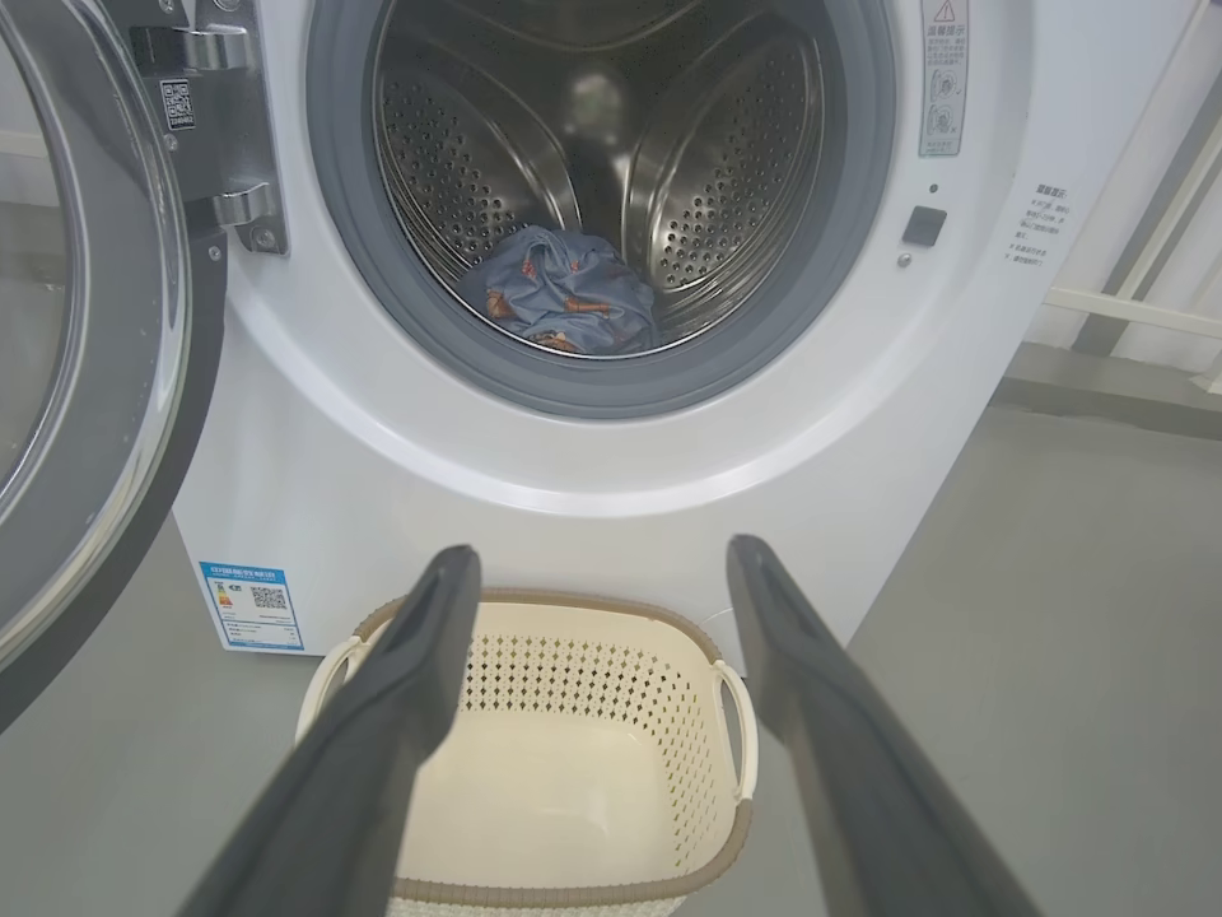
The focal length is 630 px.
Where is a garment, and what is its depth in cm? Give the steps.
Position in the image: (555, 288)
Endpoints: (472, 270), (651, 310)
Apparent span = sqrt((651 - 472)^2 + (310 - 270)^2) = 183 px
Actual span: about 16.0 cm
Depth = focal length * actual span / apparent span = 630 * 16.0 / 183 = 55.1 cm
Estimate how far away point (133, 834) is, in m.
0.44
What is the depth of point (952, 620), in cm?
75.2
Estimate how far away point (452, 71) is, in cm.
60.5
